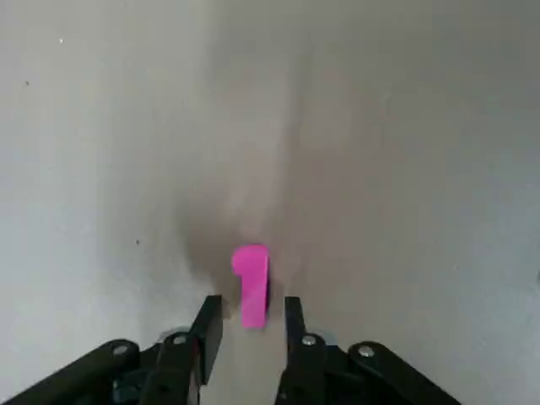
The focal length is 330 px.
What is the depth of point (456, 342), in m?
0.166
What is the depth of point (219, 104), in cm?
14.4
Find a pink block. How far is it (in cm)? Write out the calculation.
Position in the image: (250, 259)
Opposite edges: (250, 245), (250, 327)
Apparent size = 327 - 245 = 82 px
Real size ≈ 3.9 cm
Depth = focal length × real size / apparent size = 330 × 3.9 / 82 = 15.7 cm
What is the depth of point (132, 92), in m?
0.144
